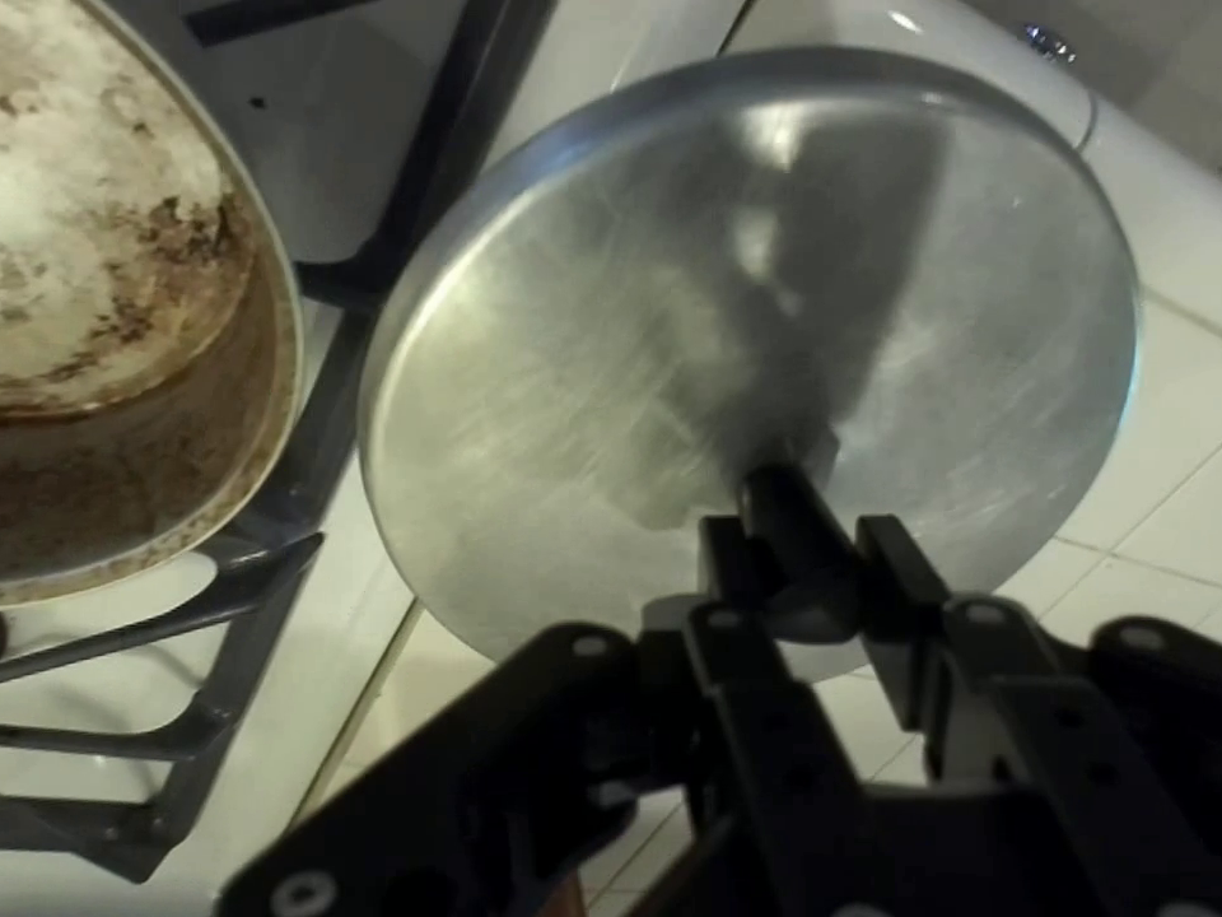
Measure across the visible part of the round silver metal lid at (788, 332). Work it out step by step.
Physical size: about 13.6 cm
Edges: (362, 392), (1134, 285)
Size in pixels = sqrt((1134 - 362)^2 + (392 - 285)^2) = 779 px
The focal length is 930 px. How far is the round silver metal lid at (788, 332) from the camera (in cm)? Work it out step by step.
Distance = focal length * physical size / size in pixels = 930 * 13.6 / 779 = 16.2 cm
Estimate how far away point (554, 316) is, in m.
0.154
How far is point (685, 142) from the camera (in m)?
0.138
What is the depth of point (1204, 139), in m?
1.431
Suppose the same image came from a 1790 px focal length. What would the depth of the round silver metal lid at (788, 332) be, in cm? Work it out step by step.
Distance = focal length * physical size / size in pixels = 1790 * 13.6 / 779 = 31.3 cm
